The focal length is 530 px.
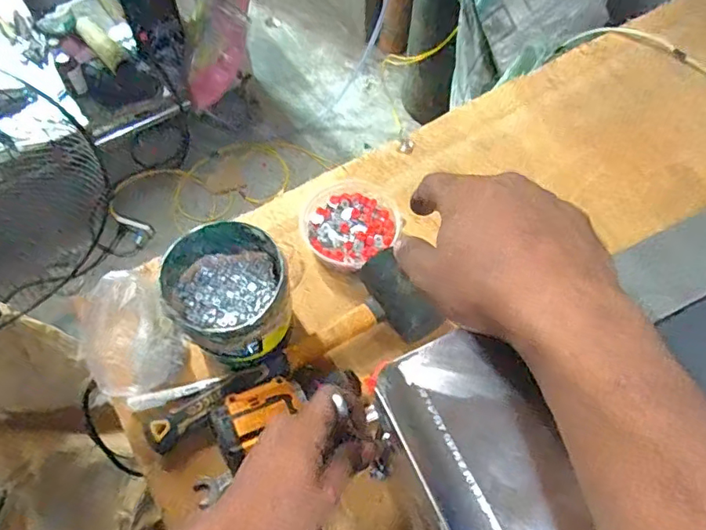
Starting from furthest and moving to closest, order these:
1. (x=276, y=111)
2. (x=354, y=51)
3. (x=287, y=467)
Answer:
1. (x=354, y=51)
2. (x=276, y=111)
3. (x=287, y=467)

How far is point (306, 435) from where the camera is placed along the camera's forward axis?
0.379 meters

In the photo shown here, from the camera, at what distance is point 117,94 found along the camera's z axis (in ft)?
5.002

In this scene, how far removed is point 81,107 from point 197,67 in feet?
1.118

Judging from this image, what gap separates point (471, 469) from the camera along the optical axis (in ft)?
0.777

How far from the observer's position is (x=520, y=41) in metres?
1.050

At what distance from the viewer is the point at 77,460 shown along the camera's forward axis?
0.954 m

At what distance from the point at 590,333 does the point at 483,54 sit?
3.581 ft

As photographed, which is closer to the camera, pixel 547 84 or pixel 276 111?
pixel 547 84

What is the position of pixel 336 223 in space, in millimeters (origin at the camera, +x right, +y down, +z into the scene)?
(-20, -50, 626)

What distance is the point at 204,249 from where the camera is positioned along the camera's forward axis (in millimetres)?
498

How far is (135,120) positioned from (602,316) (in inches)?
63.28

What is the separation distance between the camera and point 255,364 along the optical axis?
1.748 feet

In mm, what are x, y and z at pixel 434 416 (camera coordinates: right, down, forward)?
(38, 71, 247)

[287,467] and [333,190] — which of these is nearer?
[287,467]

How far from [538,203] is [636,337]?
0.266 ft

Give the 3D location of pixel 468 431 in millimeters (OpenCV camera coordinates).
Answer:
(54, 78, 246)

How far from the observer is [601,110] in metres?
0.728

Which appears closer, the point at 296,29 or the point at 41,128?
the point at 41,128

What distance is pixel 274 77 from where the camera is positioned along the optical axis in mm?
1808

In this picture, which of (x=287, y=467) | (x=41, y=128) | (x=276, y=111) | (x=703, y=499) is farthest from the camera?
(x=276, y=111)

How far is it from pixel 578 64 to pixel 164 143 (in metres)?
1.247

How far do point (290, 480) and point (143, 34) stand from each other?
1.486 meters
